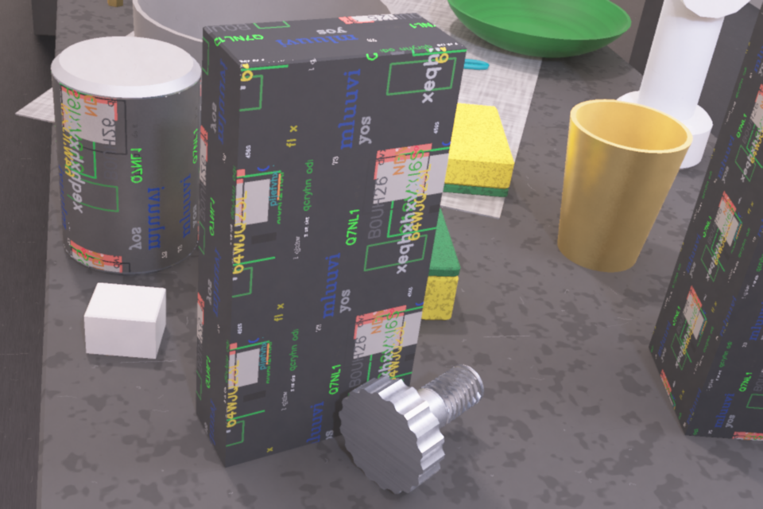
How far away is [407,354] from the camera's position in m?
0.432

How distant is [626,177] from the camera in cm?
54.3

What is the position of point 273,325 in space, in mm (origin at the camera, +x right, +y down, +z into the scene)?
(-43, 28, 384)

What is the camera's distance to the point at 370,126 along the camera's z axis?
1.167 feet

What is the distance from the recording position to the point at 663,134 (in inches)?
22.91

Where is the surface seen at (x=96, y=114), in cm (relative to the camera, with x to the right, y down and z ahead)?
(-13.8, -6.8, 47.1)

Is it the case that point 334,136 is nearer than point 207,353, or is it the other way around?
point 334,136

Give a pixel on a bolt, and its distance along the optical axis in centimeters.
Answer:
(404, 425), 39.0 centimeters

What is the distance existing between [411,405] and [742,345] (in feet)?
0.518

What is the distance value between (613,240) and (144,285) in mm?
269

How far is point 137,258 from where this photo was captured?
516mm

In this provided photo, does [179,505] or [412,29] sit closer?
[412,29]

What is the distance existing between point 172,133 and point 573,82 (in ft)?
1.499

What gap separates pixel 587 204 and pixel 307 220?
248 mm

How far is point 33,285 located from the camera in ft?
6.028

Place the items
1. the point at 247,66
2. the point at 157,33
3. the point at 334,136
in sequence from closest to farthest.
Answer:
1. the point at 247,66
2. the point at 334,136
3. the point at 157,33

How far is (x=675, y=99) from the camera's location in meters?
0.698

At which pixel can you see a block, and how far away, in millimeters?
(125, 320), 457 millimeters

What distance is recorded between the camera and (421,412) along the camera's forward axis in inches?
15.49
